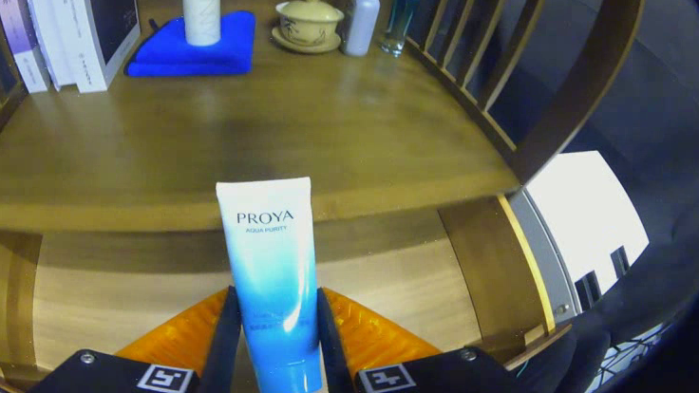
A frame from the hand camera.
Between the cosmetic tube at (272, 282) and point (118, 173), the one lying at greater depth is point (118, 173).
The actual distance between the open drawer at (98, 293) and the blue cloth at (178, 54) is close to 303 millimetres.
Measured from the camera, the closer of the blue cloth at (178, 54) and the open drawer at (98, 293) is the open drawer.
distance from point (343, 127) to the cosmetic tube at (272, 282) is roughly 196 millimetres
